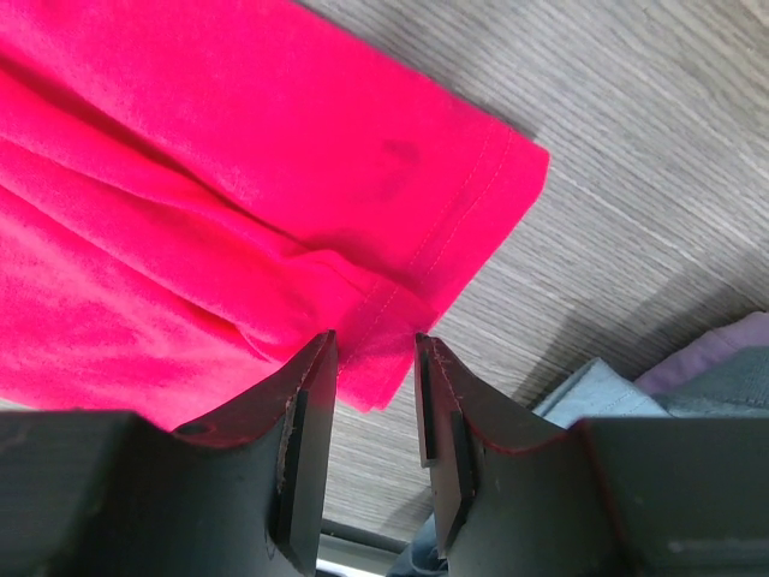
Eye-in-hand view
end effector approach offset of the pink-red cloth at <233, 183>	0.031 m
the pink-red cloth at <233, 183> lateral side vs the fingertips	left
